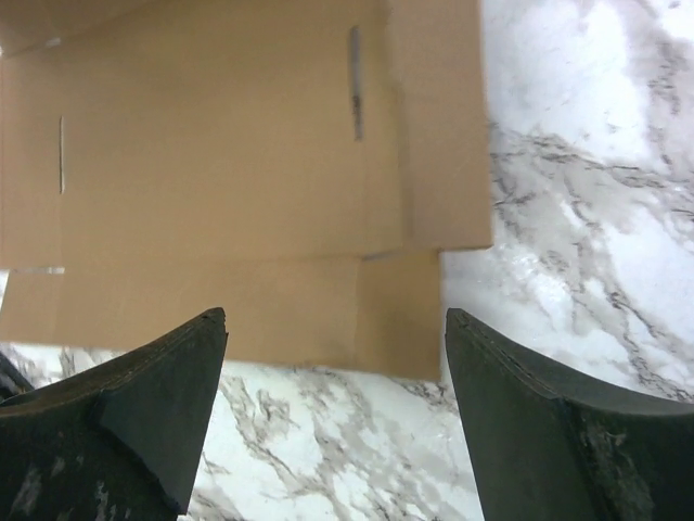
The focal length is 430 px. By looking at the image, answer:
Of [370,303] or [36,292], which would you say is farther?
[36,292]

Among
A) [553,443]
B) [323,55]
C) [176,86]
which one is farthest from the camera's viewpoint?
[176,86]

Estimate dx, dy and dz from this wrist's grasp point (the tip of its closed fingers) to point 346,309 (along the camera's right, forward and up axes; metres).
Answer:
(0.003, 0.118, -0.009)

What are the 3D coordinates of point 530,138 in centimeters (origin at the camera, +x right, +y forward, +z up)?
(10.4, 24.4, 7.2)

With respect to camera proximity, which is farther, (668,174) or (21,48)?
(21,48)

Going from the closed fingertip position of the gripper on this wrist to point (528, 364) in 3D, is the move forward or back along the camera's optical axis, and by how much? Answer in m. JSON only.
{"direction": "back", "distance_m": 0.057}

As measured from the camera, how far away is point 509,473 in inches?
3.52

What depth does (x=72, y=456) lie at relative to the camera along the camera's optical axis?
6.8 cm

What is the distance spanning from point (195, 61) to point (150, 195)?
0.335 ft

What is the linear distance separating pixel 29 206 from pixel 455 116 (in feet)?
1.115

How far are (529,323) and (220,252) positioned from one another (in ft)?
0.669

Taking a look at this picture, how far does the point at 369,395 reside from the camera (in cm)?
26.7

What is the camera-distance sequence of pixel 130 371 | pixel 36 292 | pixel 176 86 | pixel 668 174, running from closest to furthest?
1. pixel 130 371
2. pixel 668 174
3. pixel 176 86
4. pixel 36 292

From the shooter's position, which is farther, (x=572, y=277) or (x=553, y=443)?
(x=572, y=277)

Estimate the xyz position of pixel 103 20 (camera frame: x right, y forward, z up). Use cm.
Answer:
(-19.0, 32.3, 18.8)

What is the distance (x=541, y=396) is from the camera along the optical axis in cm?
7.4

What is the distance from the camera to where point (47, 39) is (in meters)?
0.338

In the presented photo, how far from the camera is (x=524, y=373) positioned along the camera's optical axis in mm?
87

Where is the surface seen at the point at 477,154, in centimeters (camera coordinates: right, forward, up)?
(6.1, 20.2, 5.2)

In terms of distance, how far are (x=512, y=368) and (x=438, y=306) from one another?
0.472ft

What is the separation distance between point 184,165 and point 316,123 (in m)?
0.102

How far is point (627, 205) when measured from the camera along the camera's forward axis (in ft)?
0.759

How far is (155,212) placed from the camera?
30.9 cm

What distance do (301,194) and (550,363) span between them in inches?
8.30

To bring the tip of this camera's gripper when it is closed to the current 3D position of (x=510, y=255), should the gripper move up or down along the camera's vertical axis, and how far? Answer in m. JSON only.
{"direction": "up", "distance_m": 0.024}

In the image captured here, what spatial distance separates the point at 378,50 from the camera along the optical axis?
0.877 ft

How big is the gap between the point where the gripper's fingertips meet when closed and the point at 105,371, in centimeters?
7.5
